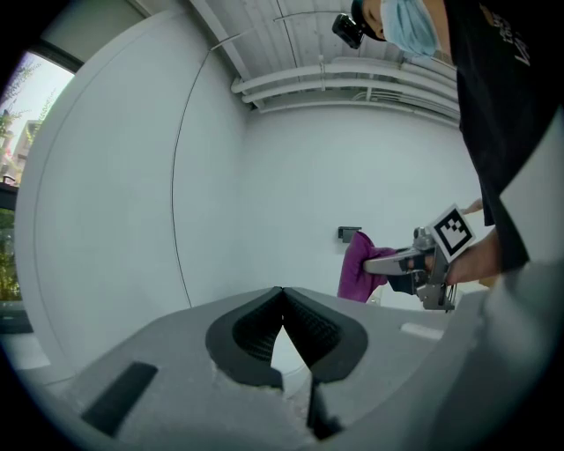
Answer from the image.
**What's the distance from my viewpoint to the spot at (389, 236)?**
Approximately 98.2 centimetres

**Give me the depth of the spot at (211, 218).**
Approximately 100.7 centimetres

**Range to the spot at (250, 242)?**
Approximately 133.0 centimetres

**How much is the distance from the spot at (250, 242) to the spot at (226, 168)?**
Approximately 76.7 centimetres

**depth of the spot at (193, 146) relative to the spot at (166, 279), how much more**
Approximately 15.1 centimetres

